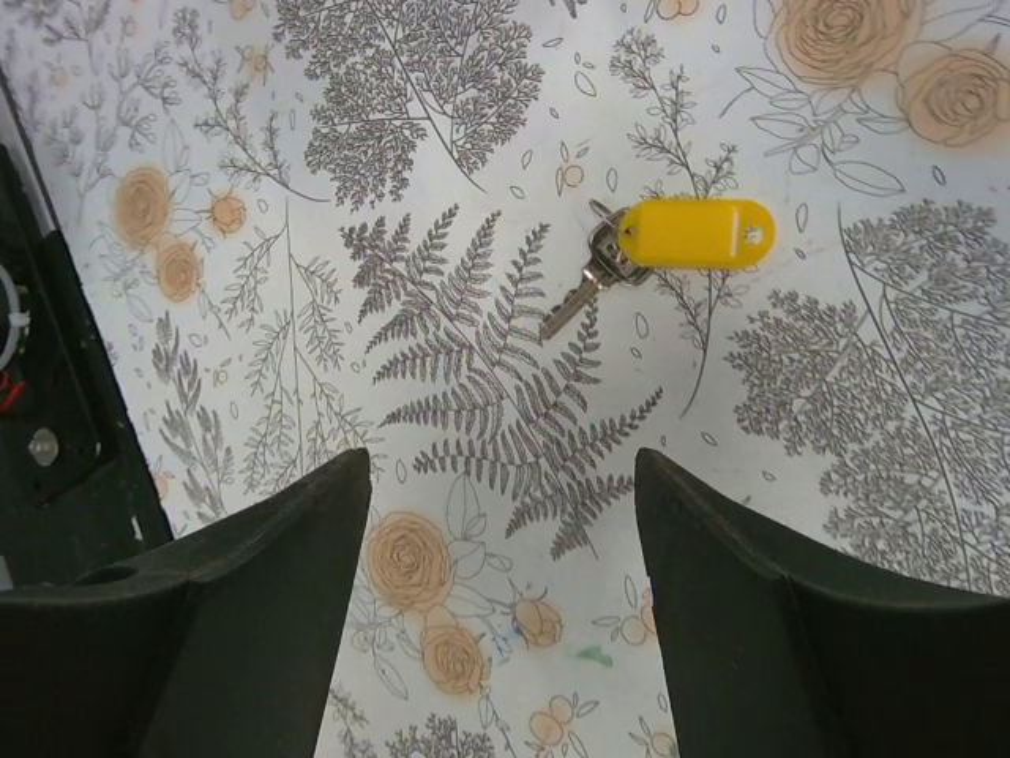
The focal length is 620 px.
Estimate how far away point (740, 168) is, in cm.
19.8
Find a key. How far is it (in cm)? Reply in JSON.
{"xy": [608, 267], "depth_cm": 21.3}
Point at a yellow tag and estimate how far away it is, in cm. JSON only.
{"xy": [665, 232], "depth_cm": 20.1}
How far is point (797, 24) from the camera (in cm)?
19.2
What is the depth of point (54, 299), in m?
0.321
